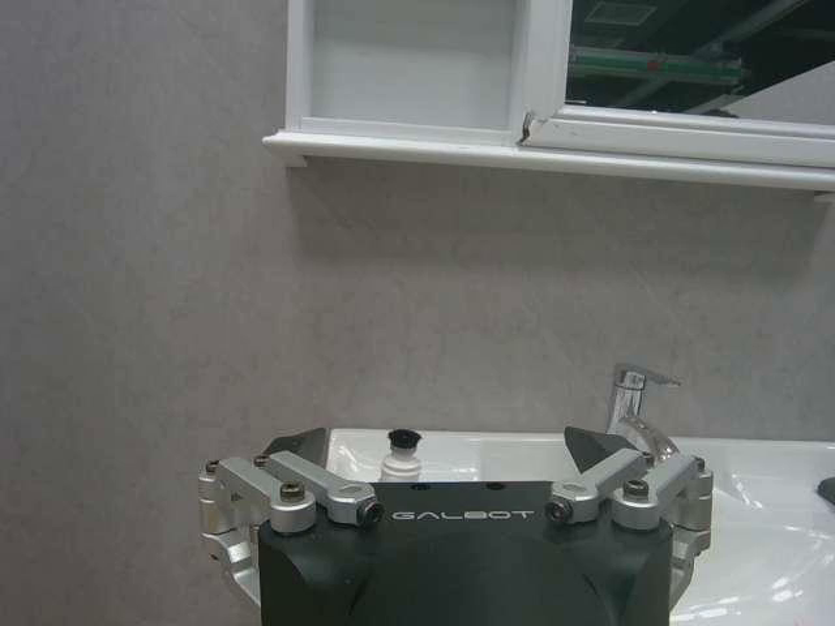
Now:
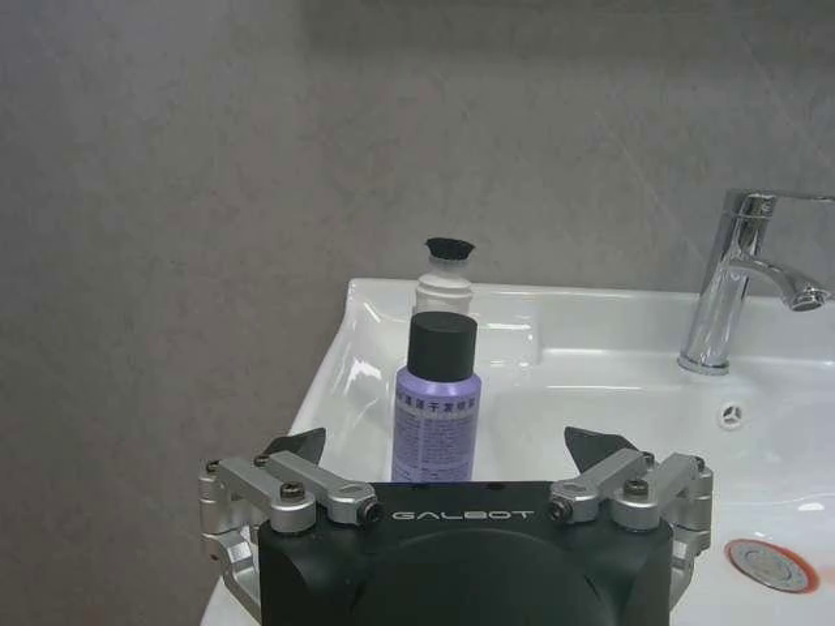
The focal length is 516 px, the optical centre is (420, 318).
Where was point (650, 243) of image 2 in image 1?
[567, 396]
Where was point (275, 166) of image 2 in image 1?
[274, 342]
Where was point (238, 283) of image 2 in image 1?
[238, 432]
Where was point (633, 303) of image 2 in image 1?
[555, 445]
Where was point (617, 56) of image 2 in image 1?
[533, 264]
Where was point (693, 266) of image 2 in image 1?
[602, 413]
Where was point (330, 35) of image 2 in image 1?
[320, 251]
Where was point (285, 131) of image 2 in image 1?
[282, 317]
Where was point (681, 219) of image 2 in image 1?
[589, 378]
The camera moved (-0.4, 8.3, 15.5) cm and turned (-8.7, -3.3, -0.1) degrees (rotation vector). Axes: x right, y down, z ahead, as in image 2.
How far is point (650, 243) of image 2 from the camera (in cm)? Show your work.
Match in image 1: (567, 396)
Lens distortion: small
With the camera's turn undone = (567, 396) rotated by (8.7, 3.3, 0.1) degrees = (598, 318)
Disparity in y = 318 − 243 = 75 px
Pixels from centre = 318 − 318 = 0 px
Depth = (focal length × move down − pixels from centre × move ahead) ÷ disparity = (516 × 8.3 − 0 × 15.5) ÷ 75 = (4282.8 − 0) ÷ 75 = 4282.8 ÷ 75 = 57.1 cm
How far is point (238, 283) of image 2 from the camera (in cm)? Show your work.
Match in image 1: (238, 432)
Lens distortion: small
With the camera's turn undone = (238, 432) rotated by (8.7, 3.3, 0.1) degrees = (274, 350)
Disparity in y = 350 − 283 = 67 px
Pixels from centre = 350 − 318 = 32 px
Depth = (focal length × move down − pixels from centre × move ahead) ÷ disparity = (516 × 8.3 − 32 × 15.5) ÷ 67 = (4282.8 − 496) ÷ 67 = 3786.8 ÷ 67 = 56.5 cm
